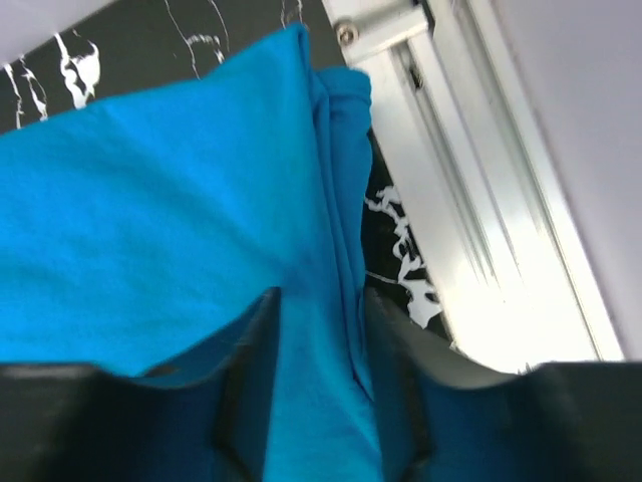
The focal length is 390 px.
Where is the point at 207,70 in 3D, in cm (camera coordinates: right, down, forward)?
(-5.5, -8.1, 18.0)

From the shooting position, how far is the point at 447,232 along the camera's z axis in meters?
0.168

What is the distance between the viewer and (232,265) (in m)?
0.159

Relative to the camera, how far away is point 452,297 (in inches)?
6.69

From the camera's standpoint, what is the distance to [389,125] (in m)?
0.168

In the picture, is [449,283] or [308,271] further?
[449,283]

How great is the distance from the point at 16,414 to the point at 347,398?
133mm

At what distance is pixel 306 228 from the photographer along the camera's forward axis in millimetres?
146

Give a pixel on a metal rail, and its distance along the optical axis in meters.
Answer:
[471,201], 0.164 meters

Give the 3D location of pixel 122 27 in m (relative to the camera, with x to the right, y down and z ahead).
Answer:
(-0.097, -0.104, 0.186)

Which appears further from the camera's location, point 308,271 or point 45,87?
point 45,87

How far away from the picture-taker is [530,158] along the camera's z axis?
15.9 centimetres

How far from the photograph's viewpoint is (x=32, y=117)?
199 mm

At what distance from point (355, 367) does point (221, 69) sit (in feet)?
0.411

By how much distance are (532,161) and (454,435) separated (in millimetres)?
138

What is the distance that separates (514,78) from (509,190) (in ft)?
0.147

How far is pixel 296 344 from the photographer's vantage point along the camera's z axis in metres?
0.155

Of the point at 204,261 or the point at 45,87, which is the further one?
the point at 45,87
